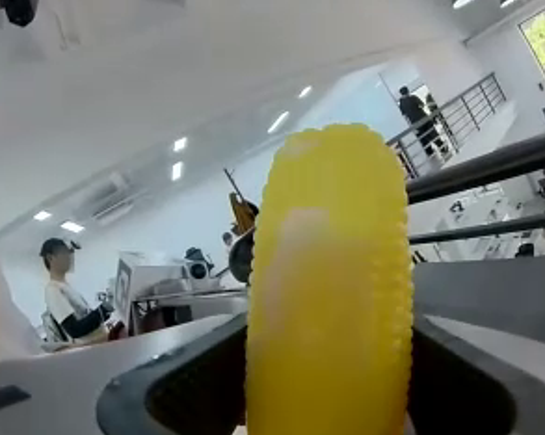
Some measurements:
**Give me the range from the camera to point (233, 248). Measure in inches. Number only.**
43.6

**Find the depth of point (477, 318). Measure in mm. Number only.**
517

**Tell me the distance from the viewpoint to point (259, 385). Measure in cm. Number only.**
8.0

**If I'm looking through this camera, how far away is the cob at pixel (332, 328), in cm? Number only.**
7.2

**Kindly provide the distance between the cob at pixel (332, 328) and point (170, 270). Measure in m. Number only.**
0.268

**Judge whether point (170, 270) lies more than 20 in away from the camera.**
no

